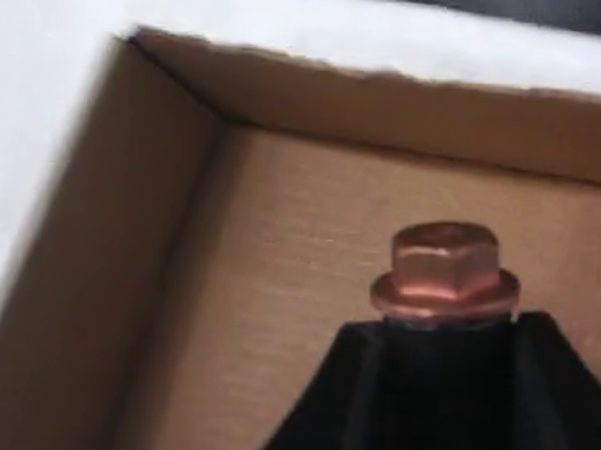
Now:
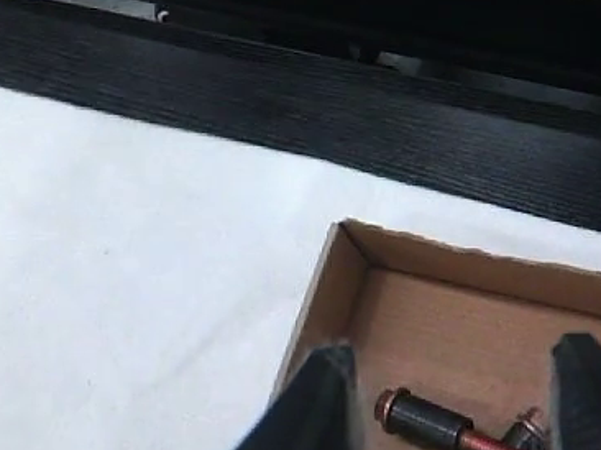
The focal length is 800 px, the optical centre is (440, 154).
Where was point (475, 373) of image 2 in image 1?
hidden
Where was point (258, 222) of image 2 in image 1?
[37, 62]
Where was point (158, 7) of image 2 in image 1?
out of view
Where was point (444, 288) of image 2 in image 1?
[353, 157]
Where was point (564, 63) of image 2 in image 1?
out of view
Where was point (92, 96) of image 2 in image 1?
out of view
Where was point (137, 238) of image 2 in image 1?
out of view
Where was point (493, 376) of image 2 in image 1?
hidden
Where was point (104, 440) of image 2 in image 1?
out of view
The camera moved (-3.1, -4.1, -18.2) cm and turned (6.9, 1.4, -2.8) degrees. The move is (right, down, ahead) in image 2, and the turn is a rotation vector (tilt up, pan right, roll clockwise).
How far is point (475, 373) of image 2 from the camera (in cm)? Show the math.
In image 1: hidden, so can't triangulate
Depth ~ 37.6 cm
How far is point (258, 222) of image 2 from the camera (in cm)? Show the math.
In image 1: (37, 62)
Lens distortion: small
With the camera's turn undone = (37, 62) rotated by (-6.9, -1.4, 2.8) degrees = (18, 138)
Disparity in x = 18 - 258 = -240 px
Pixels from centre = 18 - 440 = -422 px
Depth = (focal length * move right - pixels from centre * move ahead) / disparity = (800 * (-3.1) - (-422) * (-18.2)) / (-240) = (-2480 - 7680.4) / (-240) = -10160.4 / (-240) = 42.3 cm
